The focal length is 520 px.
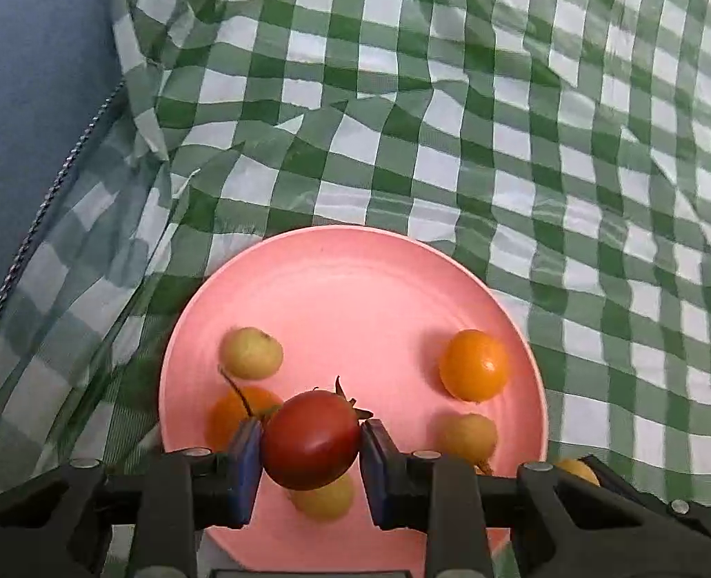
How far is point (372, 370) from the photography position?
10.61 inches

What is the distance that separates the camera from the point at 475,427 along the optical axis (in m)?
0.245

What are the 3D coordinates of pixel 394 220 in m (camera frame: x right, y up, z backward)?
(0.026, 0.044, -0.329)

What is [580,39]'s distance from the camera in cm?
41.9

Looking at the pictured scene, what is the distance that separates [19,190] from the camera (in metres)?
0.209

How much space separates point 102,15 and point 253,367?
216mm

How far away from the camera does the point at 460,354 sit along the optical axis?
0.260m

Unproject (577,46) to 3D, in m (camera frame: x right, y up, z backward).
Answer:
(0.217, 0.232, -0.420)

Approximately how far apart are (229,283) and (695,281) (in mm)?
385

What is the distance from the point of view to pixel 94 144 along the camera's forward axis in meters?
0.278

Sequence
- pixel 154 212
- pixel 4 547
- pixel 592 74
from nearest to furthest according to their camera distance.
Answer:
pixel 4 547
pixel 154 212
pixel 592 74

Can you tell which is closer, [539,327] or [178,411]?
[178,411]

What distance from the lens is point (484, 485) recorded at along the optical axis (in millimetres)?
95

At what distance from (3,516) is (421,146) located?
0.352 metres

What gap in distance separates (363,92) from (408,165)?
77mm

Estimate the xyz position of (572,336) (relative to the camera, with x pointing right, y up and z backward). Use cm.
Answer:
(14.6, -3.0, -32.1)

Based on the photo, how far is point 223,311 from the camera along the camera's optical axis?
251 millimetres

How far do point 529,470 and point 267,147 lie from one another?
0.280 meters

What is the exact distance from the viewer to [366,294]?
0.287m

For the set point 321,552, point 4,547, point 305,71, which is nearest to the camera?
point 4,547

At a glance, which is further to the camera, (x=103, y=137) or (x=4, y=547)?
(x=103, y=137)

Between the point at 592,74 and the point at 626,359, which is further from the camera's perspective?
the point at 592,74

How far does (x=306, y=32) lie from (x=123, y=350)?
0.301 metres
